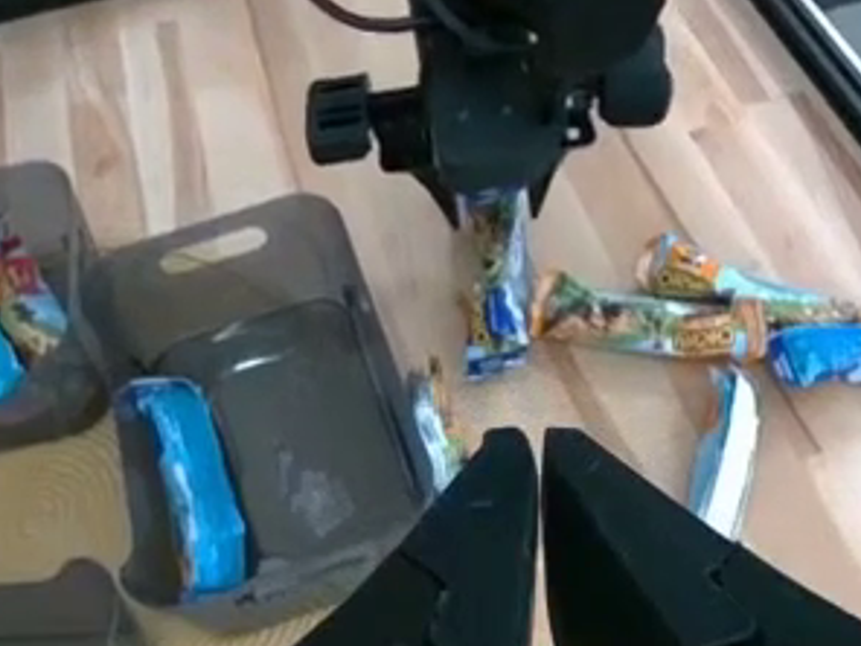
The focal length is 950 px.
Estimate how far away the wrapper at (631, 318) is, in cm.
51.1
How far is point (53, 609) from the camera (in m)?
0.428
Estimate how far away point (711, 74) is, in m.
0.647
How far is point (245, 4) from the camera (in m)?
0.718
